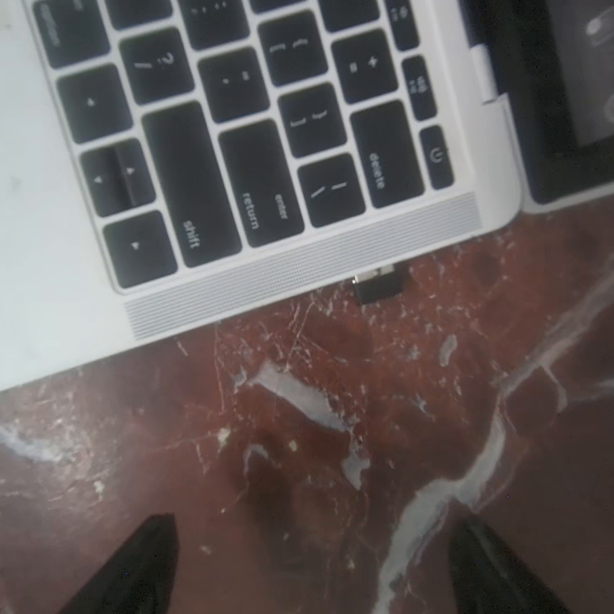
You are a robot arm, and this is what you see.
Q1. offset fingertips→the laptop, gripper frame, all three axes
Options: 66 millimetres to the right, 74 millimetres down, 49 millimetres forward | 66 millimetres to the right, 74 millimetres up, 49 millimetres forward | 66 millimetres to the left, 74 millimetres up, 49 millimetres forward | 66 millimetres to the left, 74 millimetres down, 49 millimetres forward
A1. 66 millimetres to the left, 74 millimetres up, 49 millimetres forward

